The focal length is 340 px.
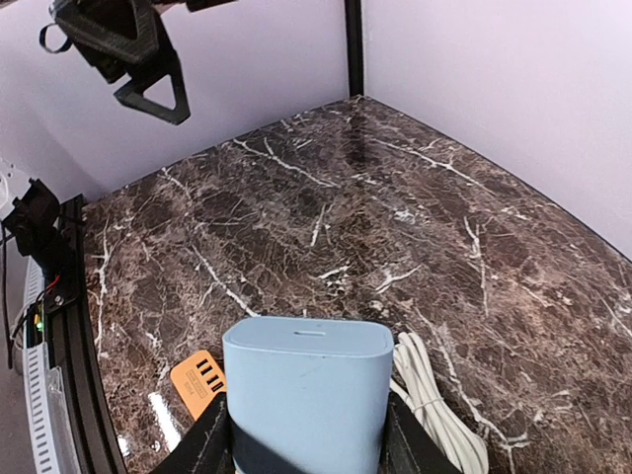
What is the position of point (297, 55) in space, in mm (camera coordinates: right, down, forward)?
(-20, -425, 713)

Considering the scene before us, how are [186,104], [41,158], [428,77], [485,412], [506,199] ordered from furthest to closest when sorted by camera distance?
[428,77], [41,158], [506,199], [485,412], [186,104]

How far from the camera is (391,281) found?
397 millimetres

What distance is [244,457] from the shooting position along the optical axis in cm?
7.7

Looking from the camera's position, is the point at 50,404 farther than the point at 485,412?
Yes

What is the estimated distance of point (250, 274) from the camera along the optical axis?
427mm

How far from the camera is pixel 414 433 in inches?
2.72

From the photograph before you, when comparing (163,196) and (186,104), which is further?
(163,196)

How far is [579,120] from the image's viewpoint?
1.276ft

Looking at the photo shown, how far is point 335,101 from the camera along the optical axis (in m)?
0.85

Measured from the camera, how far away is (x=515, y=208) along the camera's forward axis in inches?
18.29

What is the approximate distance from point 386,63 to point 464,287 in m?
0.59

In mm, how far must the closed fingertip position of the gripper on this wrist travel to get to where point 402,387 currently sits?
248

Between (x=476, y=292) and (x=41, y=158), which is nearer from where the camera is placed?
(x=476, y=292)

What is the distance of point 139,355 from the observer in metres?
0.35

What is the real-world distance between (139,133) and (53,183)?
0.704 feet

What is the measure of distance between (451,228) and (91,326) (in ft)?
1.70

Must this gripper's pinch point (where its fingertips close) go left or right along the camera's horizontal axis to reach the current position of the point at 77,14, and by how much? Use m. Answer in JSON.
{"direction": "left", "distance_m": 0.142}

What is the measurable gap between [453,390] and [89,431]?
396 mm

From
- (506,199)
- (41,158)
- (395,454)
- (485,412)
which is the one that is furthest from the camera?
(41,158)

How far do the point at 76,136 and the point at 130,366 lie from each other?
1.567 ft

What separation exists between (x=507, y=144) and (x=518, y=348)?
39.4cm

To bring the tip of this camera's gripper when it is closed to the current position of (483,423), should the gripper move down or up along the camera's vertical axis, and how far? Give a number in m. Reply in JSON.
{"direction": "down", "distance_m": 0.127}

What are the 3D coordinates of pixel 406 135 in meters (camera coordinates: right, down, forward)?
(0.200, -0.205, 0.639)

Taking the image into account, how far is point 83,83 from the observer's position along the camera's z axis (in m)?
0.50

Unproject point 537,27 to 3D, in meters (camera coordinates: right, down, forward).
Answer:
(0.362, -0.331, 0.373)

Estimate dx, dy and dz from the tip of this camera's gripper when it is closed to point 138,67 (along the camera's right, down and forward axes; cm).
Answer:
(-14.7, -20.1, 15.2)
